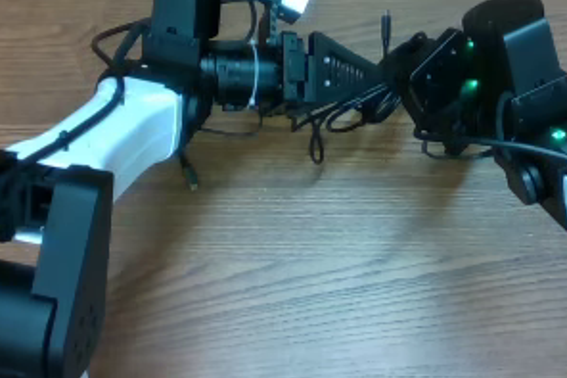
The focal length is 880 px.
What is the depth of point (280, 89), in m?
0.769
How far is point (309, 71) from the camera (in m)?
0.768
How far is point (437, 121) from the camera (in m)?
0.759
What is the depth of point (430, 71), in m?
0.739
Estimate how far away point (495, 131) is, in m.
0.688
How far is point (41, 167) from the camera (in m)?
0.512
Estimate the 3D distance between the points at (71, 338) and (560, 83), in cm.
38.2
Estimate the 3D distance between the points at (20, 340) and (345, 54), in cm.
41.0
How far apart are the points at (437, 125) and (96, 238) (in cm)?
35.8
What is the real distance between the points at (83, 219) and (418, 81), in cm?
34.2
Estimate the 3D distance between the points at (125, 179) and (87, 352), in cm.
12.4
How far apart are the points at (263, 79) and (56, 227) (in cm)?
32.6
